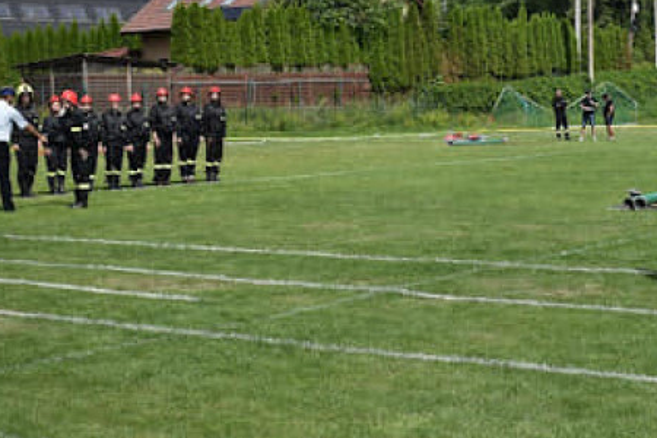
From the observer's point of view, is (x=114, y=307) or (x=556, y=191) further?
(x=556, y=191)

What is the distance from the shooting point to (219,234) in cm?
1654

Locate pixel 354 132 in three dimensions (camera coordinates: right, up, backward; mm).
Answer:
(1095, 3689, -52467)

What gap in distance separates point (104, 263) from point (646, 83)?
5553 centimetres

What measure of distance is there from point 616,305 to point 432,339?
2.04m

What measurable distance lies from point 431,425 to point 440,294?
14.4ft

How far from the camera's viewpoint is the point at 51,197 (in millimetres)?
23065

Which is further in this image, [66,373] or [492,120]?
[492,120]

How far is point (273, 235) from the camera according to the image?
53.1 ft

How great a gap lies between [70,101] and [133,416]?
15.8 metres

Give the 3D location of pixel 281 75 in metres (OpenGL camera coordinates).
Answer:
(-2.10, 6.46, -55.79)

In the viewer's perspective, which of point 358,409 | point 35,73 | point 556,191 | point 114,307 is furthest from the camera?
point 35,73

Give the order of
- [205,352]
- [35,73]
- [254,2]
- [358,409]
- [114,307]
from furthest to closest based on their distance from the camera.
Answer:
[254,2] > [35,73] > [114,307] > [205,352] > [358,409]

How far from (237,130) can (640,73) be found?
81.5 ft

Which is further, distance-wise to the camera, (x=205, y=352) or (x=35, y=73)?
(x=35, y=73)

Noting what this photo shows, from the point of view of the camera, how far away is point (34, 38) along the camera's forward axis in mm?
72445

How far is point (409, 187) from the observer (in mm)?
23346

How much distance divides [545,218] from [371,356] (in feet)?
29.9

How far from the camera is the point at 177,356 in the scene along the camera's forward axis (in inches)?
353

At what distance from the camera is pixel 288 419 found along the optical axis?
23.4 feet

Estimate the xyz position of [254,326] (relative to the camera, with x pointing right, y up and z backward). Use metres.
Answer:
(-0.58, -0.85, -10.01)

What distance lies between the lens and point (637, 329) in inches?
369

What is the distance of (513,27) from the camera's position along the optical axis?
6597cm
